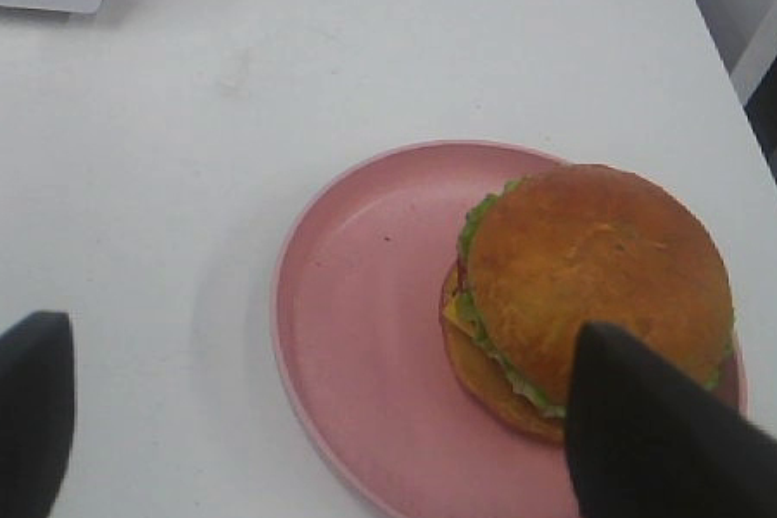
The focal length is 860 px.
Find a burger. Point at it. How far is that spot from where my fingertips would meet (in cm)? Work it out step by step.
Where the fingertips would meet: pixel (333, 377), depth: about 12.0 cm
Burger: pixel (591, 289), depth: about 30.8 cm
Forward = object depth - fingertip depth = 30.8 - 12.0 = 18.8 cm
Right of the fingertips: about 9.2 cm
Down from the fingertips: about 1.7 cm
Total distance = sqrt(forward^2 + right^2 + down^2) = sqrt(18.8^2 + 9.2^2 + 1.7^2) = 21.0 cm
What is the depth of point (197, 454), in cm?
35.2
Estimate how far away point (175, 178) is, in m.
0.452
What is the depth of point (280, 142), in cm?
47.6
